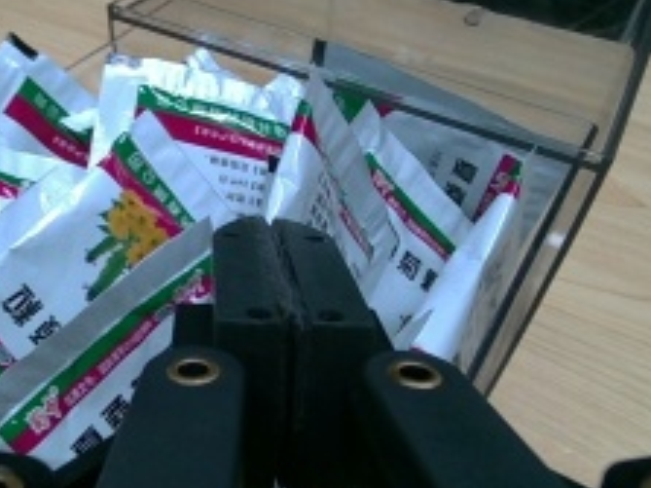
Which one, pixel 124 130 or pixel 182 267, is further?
pixel 124 130

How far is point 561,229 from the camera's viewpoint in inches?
6.94

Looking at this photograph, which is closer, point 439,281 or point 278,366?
point 278,366

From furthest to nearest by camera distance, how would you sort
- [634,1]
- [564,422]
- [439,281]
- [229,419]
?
1. [634,1]
2. [564,422]
3. [439,281]
4. [229,419]

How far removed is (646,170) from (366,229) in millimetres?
246

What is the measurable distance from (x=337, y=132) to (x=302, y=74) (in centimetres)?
2.9

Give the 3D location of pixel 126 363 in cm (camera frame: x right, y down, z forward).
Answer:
(-4.1, 2.5, 12.8)

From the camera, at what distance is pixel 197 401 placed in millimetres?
66

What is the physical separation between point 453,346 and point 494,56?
0.240m

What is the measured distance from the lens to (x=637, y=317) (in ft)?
0.928

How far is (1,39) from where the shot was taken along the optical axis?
1.290 ft

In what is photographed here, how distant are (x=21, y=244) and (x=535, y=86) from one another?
288 mm

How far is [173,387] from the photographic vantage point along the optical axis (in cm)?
6.8

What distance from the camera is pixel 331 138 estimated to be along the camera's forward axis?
0.159m

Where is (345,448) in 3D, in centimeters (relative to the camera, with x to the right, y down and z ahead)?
(0.2, 2.6, 8.2)

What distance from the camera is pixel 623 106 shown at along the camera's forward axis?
0.180 m

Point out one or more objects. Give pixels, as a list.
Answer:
- clear box (605, 121)

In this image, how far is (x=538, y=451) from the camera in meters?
0.231
